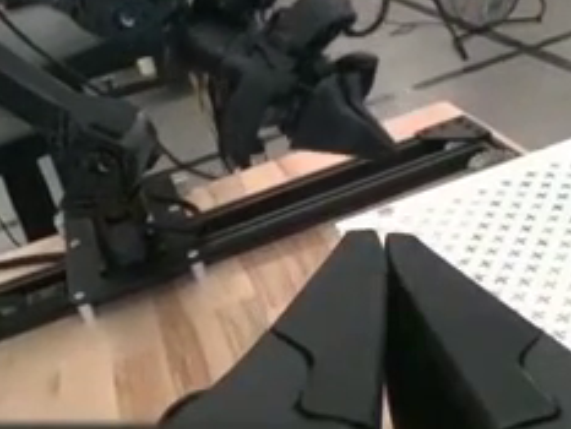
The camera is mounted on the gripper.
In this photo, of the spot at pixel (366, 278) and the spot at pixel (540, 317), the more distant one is the spot at pixel (540, 317).
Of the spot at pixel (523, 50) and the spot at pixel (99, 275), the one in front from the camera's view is the spot at pixel (99, 275).
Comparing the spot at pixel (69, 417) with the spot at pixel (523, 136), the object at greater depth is the spot at pixel (523, 136).
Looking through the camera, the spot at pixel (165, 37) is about 25 in away.
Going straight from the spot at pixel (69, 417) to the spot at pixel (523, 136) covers 92 in.
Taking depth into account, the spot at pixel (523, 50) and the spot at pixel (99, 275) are 117 in apart.
